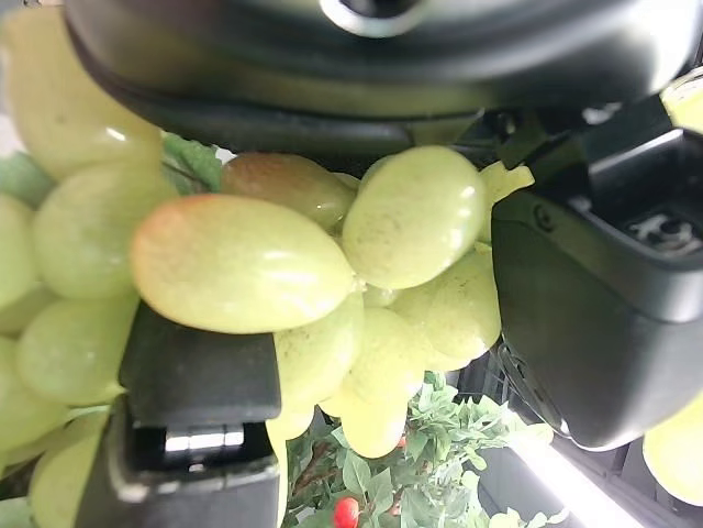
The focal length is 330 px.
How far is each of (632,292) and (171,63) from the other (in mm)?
74

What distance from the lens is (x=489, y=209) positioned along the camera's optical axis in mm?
78

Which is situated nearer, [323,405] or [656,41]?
[656,41]

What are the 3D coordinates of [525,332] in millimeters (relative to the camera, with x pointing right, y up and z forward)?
(38, -14, 80)

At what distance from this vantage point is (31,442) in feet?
0.228

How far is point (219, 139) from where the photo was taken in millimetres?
56

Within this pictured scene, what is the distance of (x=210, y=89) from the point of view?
0.048m

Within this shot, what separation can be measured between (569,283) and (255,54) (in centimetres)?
6.2

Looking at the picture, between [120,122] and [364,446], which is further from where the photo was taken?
[364,446]

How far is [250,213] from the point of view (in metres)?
0.057

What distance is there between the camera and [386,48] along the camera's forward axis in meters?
0.043

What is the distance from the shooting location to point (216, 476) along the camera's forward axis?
5.1 cm

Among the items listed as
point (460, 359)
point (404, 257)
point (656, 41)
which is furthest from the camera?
point (460, 359)

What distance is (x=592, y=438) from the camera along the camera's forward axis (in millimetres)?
72

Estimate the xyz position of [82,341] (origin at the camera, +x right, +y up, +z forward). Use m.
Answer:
(-0.054, -0.013, 0.063)

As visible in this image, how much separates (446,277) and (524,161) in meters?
0.035

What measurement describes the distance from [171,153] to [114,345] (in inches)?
2.42

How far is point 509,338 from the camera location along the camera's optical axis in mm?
88

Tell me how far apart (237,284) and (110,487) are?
0.035m

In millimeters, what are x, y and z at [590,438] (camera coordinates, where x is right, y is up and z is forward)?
(49, -36, 73)

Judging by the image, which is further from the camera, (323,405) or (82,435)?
(323,405)

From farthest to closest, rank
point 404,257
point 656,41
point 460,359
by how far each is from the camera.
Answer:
point 460,359
point 404,257
point 656,41
